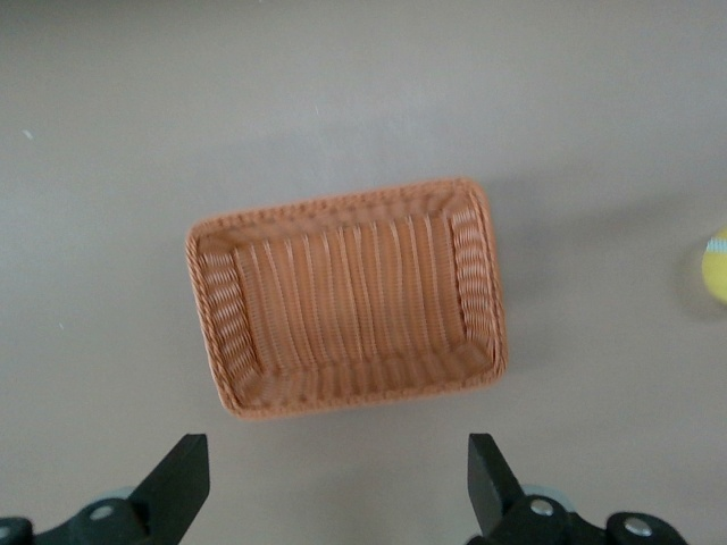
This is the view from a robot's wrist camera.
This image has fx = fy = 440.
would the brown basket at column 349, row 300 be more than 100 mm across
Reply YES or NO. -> YES
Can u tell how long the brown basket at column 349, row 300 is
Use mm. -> It measures roughly 339 mm.
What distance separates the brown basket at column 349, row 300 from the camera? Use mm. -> The camera is 558 mm from the brown basket at column 349, row 300.
